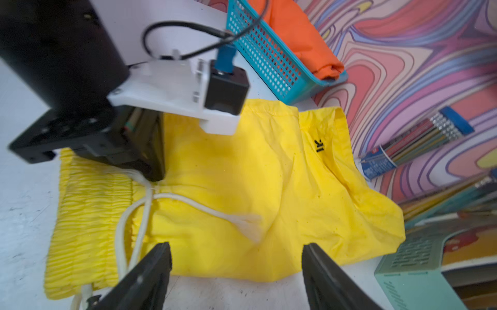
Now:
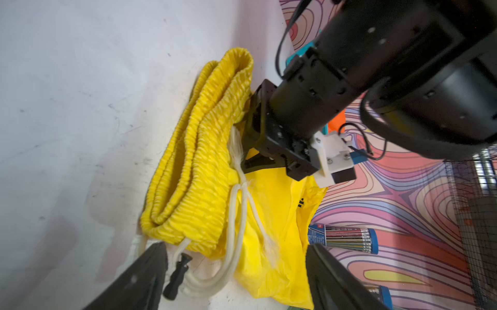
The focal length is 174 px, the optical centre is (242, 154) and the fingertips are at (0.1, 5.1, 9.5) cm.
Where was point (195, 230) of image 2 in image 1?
[86, 273]
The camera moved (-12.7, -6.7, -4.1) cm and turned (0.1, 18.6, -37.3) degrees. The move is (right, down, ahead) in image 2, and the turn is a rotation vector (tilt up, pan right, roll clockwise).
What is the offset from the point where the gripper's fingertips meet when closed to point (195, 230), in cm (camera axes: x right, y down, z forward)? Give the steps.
Match in image 1: (86, 273)
Lens distortion: small
With the camera's turn undone = (86, 273) rotated by (-0.1, -18.6, 37.3) degrees = (-147, 129)
Parallax in x = -147 − 195 = -342 px
Pixels from centre = -147 − 242 = -389 px
Depth = (focal length × move right − pixels from centre × move ahead) ÷ parallax = (174 × (-12.7) − (-389) × (-4.1)) ÷ (-342) = (-2209.8 − 1594.9) ÷ (-342) = -3804.7 ÷ (-342) = 11.1 cm
Right of the camera ≈ -3.0 cm
Down from the camera ≈ 4.5 cm
Offset = (right, down, depth) − fingertips = (-3.0, 4.5, 11.1) − (0.1, 5.1, 9.5) = (-3.1, -0.6, 1.6) cm
Is that point where the fingertips would close? no
